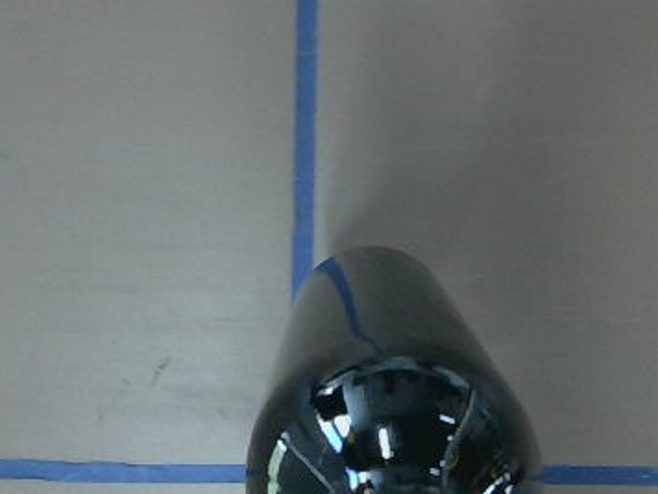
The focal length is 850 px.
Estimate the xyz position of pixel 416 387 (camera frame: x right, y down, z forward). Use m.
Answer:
(0.020, 0.032, 0.195)

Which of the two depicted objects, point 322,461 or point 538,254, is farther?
point 538,254

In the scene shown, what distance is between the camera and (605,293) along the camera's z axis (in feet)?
1.333

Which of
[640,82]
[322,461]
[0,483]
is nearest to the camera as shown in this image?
[322,461]

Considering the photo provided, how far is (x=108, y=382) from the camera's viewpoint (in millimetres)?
418

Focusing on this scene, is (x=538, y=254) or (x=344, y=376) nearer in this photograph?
(x=344, y=376)

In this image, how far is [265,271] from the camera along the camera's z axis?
16.17 inches

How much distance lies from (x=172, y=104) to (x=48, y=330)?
0.408ft

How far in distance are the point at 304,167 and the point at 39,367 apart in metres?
0.162

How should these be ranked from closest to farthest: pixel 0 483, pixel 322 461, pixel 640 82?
1. pixel 322 461
2. pixel 640 82
3. pixel 0 483

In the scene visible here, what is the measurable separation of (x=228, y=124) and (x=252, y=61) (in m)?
0.031

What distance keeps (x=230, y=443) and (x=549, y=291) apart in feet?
0.567

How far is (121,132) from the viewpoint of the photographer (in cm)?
40.6

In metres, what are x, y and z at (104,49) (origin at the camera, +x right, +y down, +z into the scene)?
(-0.103, -0.091, 0.403)

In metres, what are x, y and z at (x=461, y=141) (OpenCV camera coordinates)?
(0.062, -0.049, 0.402)

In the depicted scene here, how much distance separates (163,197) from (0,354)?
11.2 centimetres

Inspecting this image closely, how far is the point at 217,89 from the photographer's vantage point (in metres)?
0.403

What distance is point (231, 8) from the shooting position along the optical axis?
1.310 feet

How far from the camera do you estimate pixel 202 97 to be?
0.404m

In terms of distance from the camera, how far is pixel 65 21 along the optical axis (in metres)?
0.403

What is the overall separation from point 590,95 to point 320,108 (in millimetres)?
125

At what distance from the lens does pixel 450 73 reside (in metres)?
0.399

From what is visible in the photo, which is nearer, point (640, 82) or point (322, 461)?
point (322, 461)
